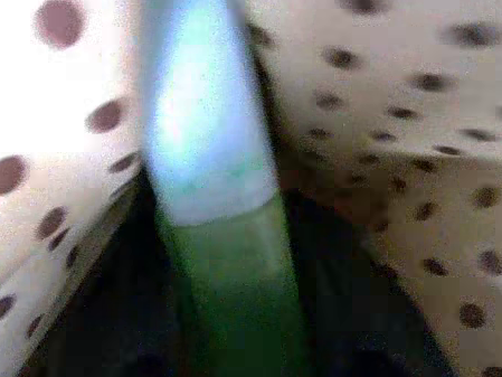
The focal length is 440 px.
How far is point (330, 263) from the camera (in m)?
0.07
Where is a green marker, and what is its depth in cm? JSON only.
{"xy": [226, 272], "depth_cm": 6.5}
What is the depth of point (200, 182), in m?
0.06
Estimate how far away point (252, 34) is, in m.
0.06
